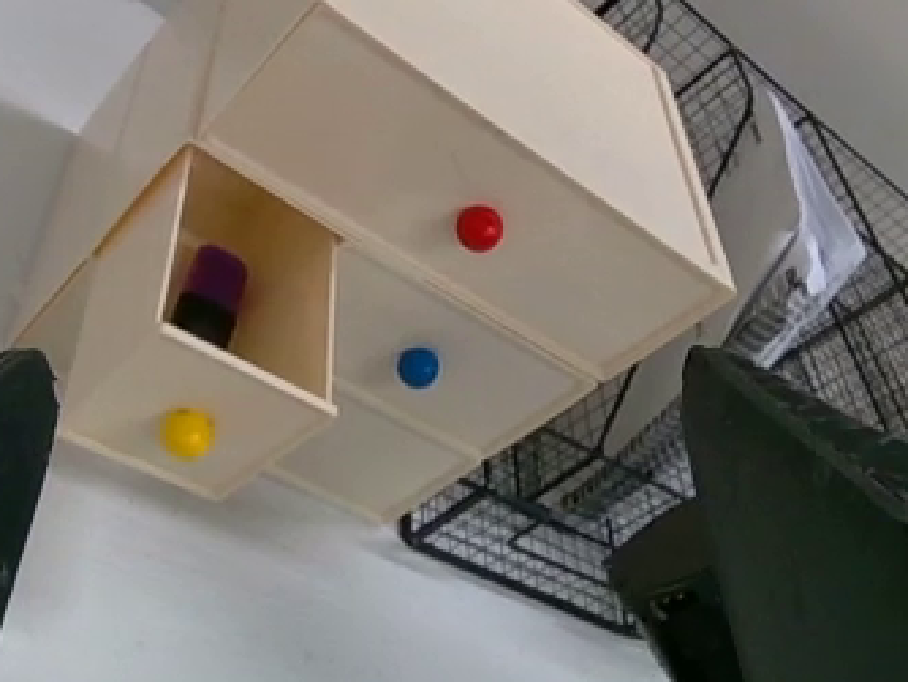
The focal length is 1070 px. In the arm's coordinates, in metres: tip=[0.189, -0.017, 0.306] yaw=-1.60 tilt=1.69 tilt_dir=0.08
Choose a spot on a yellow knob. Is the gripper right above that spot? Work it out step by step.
Yellow knob: pixel (186, 430)
Spot straight below the gripper: below the image
Error right in the image ≈ 0.063 m
Error up in the image ≈ 0.137 m
Image right, in the arm's axes = (cos(yaw), sin(yaw)) = (cos(-1.60), sin(-1.60)) = (-0.029, -1.000)
Image up, in the arm's axes = (-sin(yaw), cos(yaw)) = (1.000, -0.029)
Move = error right · image right + error up · image up = 0.063 · (-0.029, -1.000) + 0.137 · (1.000, -0.029) = (0.135, -0.067) m
Target = tip + move = (0.189, -0.017) + (0.135, -0.067) = (0.324, -0.084) m
Distance to move = √(0.135² + (-0.067)²) = 0.151 m
Lined up (within 0.02 m)? 0.151 ≥ 0.02, so no
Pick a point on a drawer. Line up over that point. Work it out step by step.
Drawer: pixel (493, 389)
Spot straight below the gripper: below the image
Error right in the image ≈ 0.213 m
Error up in the image ≈ 0.235 m
Image right, in the arm's axes = (cos(yaw), sin(yaw)) = (cos(-1.60), sin(-1.60)) = (-0.029, -1.000)
Image up, in the arm's axes = (-sin(yaw), cos(yaw)) = (1.000, -0.029)
Move = error right · image right + error up · image up = 0.213 · (-0.029, -1.000) + 0.235 · (1.000, -0.029) = (0.229, -0.220) m
Target = tip + move = (0.189, -0.017) + (0.229, -0.220) = (0.418, -0.237) m
Distance to move = √(0.229² + (-0.220)²) = 0.318 m
Lined up before moving (within 0.02 m)? 0.318 ≥ 0.02, so no
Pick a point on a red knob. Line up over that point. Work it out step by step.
Red knob: pixel (482, 224)
Spot straight below the gripper: below the image
Error right in the image ≈ 0.134 m
Error up in the image ≈ 0.226 m
Image right, in the arm's axes = (cos(yaw), sin(yaw)) = (cos(-1.60), sin(-1.60)) = (-0.029, -1.000)
Image up, in the arm's axes = (-sin(yaw), cos(yaw)) = (1.000, -0.029)
Move = error right · image right + error up · image up = 0.134 · (-0.029, -1.000) + 0.226 · (1.000, -0.029) = (0.222, -0.141) m
Target = tip + move = (0.189, -0.017) + (0.222, -0.141) = (0.411, -0.158) m
Distance to move = √(0.222² + (-0.141)²) = 0.263 m
Lined up before moving (within 0.02 m)? 0.263 ≥ 0.02, so no
